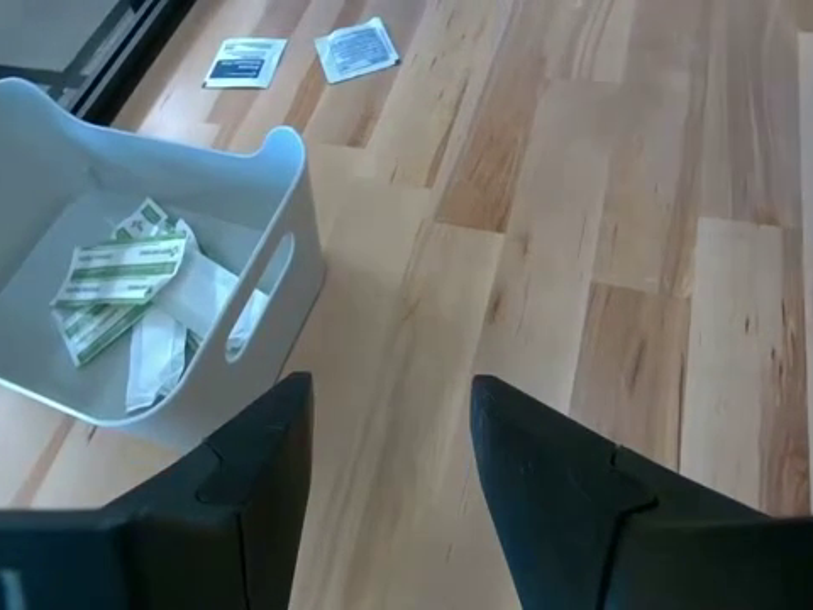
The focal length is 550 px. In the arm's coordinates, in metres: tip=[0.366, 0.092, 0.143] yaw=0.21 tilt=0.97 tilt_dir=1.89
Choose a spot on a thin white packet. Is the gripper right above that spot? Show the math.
Thin white packet: at (356, 51)
Where the gripper would land: (431, 550)
Gap right in the image ~ -0.022 m
Gap up in the image ~ 0.310 m
Image right, in the arm's axes = (cos(yaw), sin(yaw)) = (cos(0.21), sin(0.21)) = (0.978, 0.208)
Image up, in the arm's axes = (-sin(yaw), cos(yaw)) = (-0.208, 0.978)
Move = gap right * image right + gap up * image up = -0.022 * (0.978, 0.208) + 0.310 * (-0.208, 0.978) = (-0.086, 0.299) m
Goal = tip + move = (0.366, 0.092) + (-0.086, 0.299) = (0.280, 0.391) m
Distance to move = sqrt((-0.086)**2 + 0.299**2) = 0.311 m
Lined up (within 0.02 m)? 0.311 >= 0.02, so no
